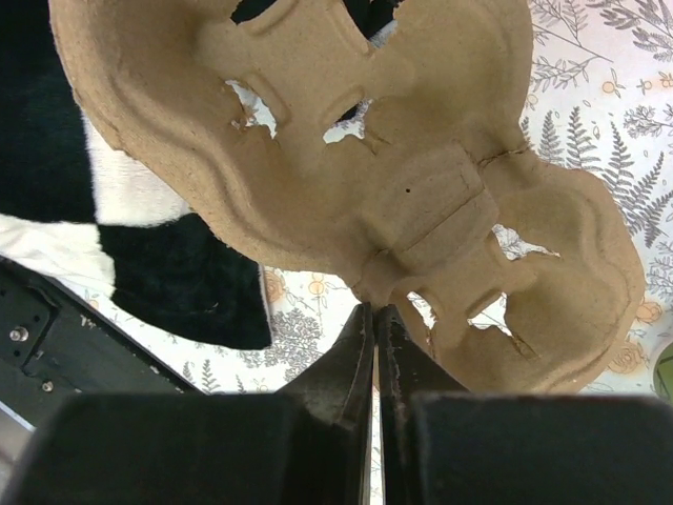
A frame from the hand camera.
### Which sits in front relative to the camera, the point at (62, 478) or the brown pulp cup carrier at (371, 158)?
the point at (62, 478)

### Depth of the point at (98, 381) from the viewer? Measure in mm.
434 millimeters

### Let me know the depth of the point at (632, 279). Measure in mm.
160 millimeters

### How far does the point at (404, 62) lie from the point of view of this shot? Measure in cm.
13.2 centimeters

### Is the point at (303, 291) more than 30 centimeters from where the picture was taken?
yes

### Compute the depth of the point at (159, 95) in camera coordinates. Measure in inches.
4.5 inches

